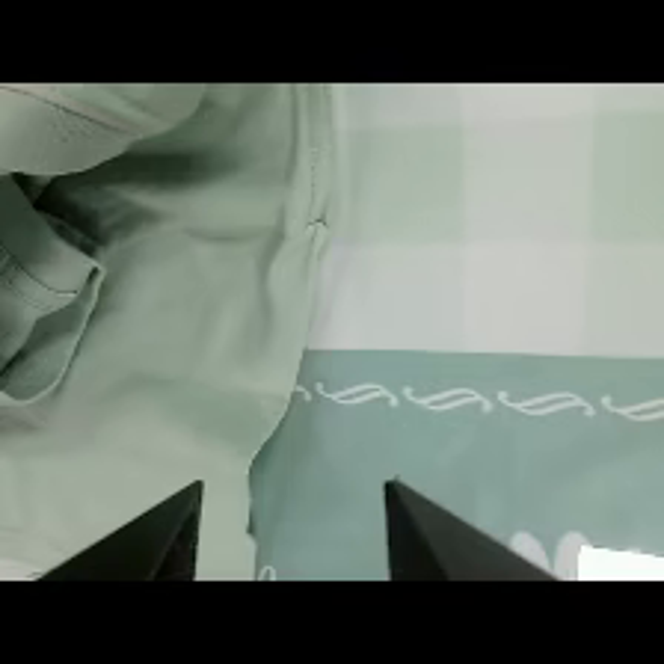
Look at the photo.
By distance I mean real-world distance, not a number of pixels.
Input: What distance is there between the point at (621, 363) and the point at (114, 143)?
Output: about 186 millimeters
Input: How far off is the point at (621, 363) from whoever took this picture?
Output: about 240 millimeters
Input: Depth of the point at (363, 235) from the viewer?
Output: about 251 millimeters
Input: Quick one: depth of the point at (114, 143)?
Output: about 209 millimeters
